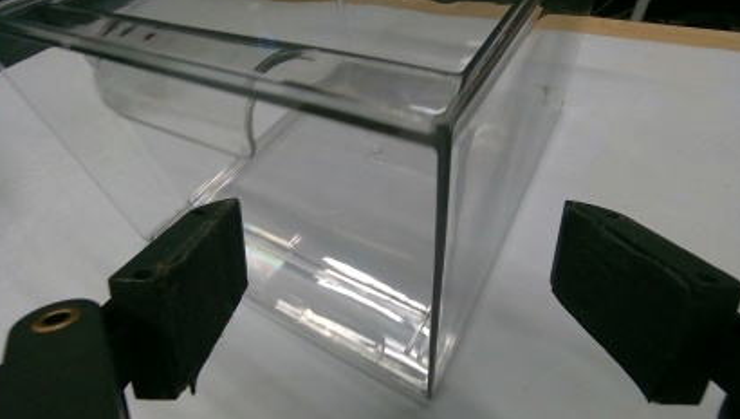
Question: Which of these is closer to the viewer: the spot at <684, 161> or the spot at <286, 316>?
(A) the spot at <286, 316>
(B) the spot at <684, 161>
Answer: A

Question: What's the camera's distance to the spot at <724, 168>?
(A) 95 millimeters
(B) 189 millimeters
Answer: B

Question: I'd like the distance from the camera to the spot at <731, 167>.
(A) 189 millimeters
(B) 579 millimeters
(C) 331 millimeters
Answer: A

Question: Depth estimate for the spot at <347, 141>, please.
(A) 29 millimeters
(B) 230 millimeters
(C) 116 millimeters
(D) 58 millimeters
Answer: B

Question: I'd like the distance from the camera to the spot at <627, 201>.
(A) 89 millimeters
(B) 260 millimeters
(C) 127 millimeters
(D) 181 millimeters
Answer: D

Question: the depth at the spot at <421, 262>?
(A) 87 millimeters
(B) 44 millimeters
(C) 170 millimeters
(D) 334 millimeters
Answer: C

